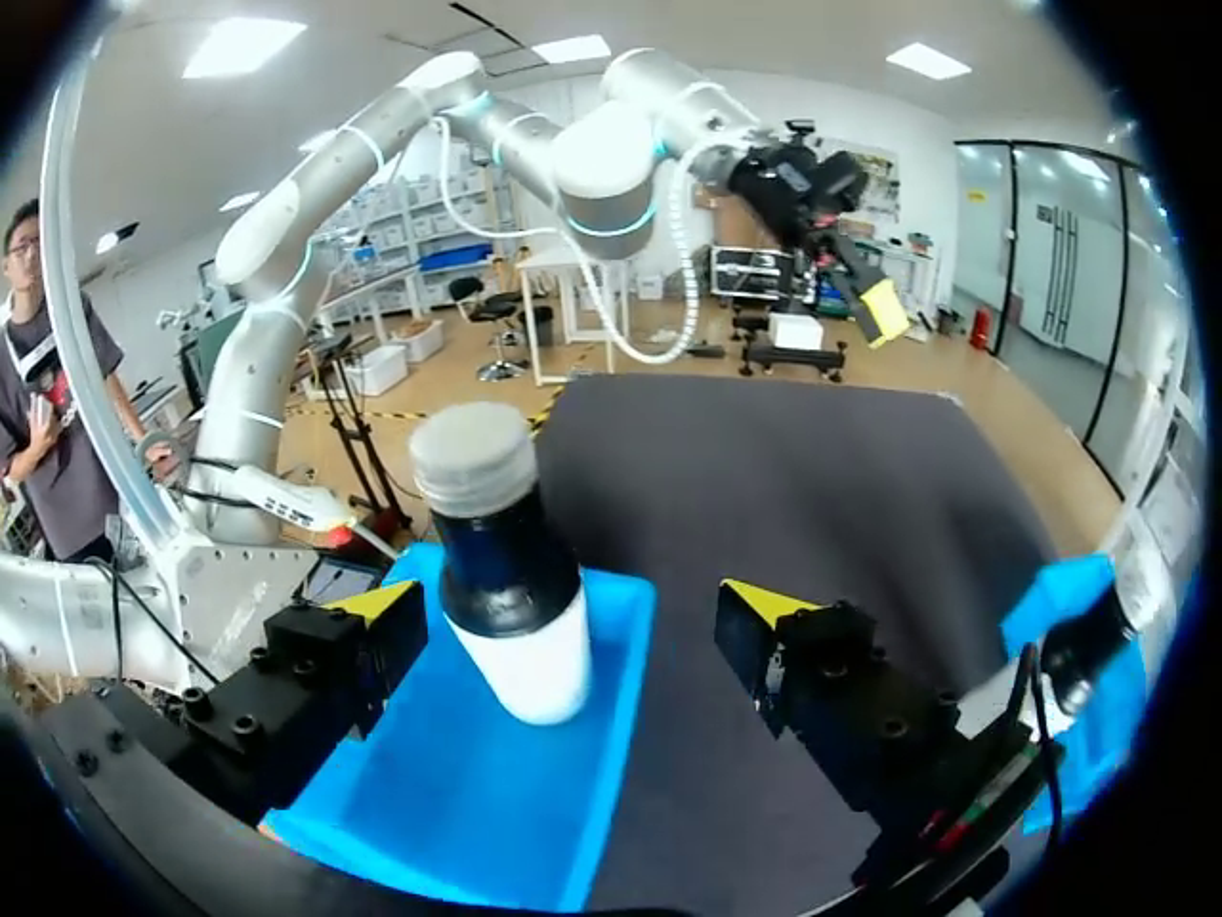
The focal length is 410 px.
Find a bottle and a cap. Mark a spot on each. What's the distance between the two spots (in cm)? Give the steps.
Bottle: pixel (510, 577), depth ≈ 13.3 cm
Cap: pixel (472, 449), depth ≈ 11.5 cm
Gap across the image ≈ 4.5 cm
Depth gap = 13.3 − 11.5 = 1.8 cm
Straight-line distance = √(gap across the image² + depth gap²) = √(4.5² + 1.8²) = 4.8 cm
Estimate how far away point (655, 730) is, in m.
0.207
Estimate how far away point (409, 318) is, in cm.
388.8
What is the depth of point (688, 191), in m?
3.336
